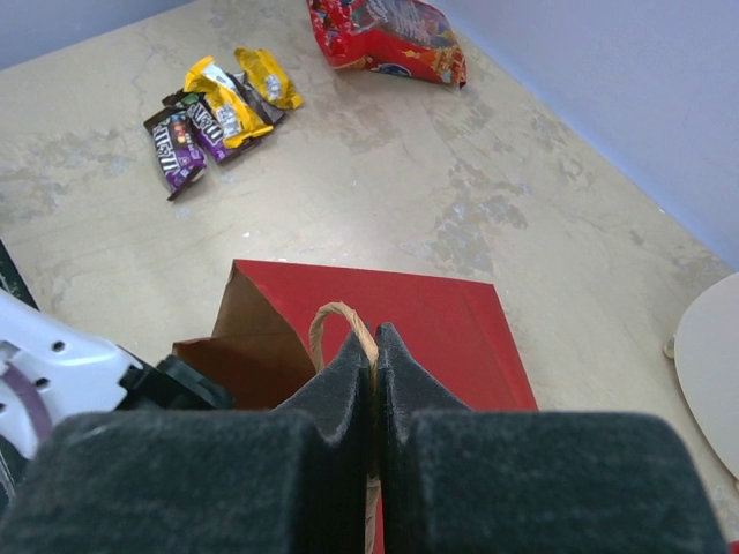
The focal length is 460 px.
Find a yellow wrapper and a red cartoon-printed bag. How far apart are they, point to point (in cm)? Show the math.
Yellow wrapper: pixel (266, 74), depth ≈ 60.3 cm
Red cartoon-printed bag: pixel (396, 37), depth ≈ 58.9 cm
Gap in the image plane ≈ 17.9 cm
Depth gap = 60.3 - 58.9 = 1.4 cm
Straight-line distance = sqrt(gap in the image plane^2 + depth gap^2) = sqrt(17.9^2 + 1.4^2) = 18.0 cm
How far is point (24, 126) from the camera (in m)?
0.57
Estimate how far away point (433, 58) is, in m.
0.62
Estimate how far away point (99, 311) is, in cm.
48.1
